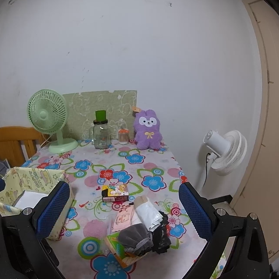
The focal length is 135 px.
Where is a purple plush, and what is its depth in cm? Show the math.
Position in the image: (148, 130)
Opposite edges: (135, 131), (159, 129)
Size in pixels = √((159 - 135)² + (131 - 129)²) = 24 px
True size ≈ 12.3 cm
Distance from the camera = focal length · true size / size in pixels = 135 · 12.3 / 24 = 69.2 cm
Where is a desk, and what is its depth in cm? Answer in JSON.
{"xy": [146, 167], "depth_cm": 50.2}
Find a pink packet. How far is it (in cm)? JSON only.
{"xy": [122, 218], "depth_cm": 25.9}
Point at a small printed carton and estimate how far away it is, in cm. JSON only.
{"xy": [116, 192], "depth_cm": 34.6}
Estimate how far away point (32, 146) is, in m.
0.785
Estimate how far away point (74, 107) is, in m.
0.726
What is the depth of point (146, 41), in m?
0.575
